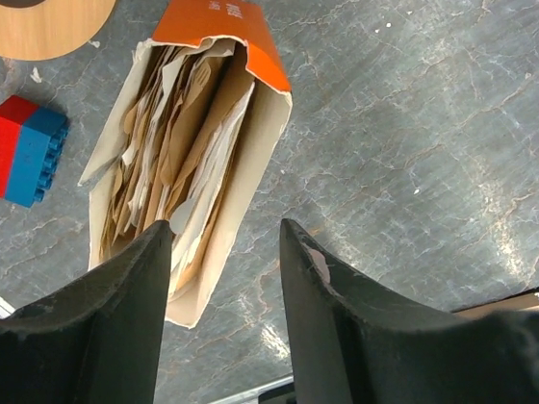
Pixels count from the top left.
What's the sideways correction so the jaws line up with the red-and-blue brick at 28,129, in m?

left: 0.124 m

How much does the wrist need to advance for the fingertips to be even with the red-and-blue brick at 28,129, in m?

approx. 0.109 m

